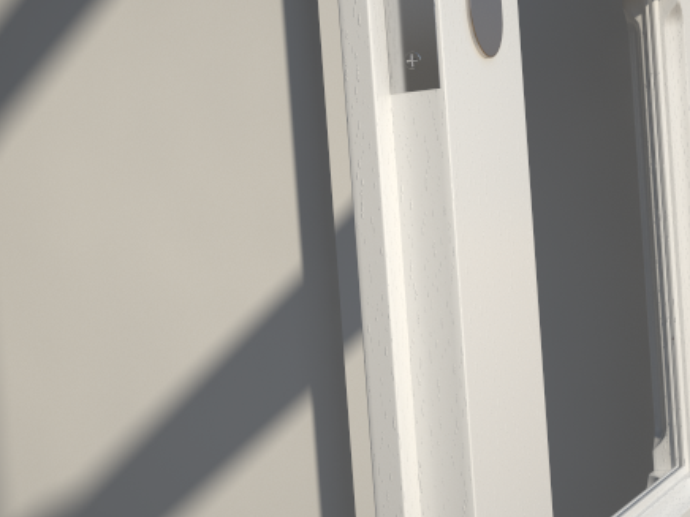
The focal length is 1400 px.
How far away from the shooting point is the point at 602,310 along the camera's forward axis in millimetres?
1188

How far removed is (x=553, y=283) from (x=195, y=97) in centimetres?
41

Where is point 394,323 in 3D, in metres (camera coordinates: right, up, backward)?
(0.02, -0.03, -0.58)

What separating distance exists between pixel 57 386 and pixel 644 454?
63cm

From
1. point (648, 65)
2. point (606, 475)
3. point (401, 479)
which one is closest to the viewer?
point (401, 479)

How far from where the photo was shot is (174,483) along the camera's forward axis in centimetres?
143

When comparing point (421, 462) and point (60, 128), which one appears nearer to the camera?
point (421, 462)

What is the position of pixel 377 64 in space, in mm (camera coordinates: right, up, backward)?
(13, 80, -580)

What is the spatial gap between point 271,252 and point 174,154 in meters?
0.15

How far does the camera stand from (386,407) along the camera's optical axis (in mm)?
583

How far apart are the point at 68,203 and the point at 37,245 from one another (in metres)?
0.06

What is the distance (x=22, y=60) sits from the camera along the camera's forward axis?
1481mm

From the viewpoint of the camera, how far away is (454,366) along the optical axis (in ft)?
1.92

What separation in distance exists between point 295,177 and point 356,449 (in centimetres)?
27

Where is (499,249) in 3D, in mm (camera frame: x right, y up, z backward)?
(67, 4, -628)

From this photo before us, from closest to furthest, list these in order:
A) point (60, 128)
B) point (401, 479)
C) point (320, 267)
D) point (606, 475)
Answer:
point (401, 479) < point (606, 475) < point (320, 267) < point (60, 128)

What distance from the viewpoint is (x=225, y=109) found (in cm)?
138

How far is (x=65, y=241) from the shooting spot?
1.47 metres

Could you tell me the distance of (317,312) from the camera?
1.35 metres

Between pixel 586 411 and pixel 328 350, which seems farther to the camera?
pixel 328 350

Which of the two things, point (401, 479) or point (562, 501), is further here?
point (562, 501)

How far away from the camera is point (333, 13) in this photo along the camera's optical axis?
4.19 ft

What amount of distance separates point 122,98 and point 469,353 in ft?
2.98
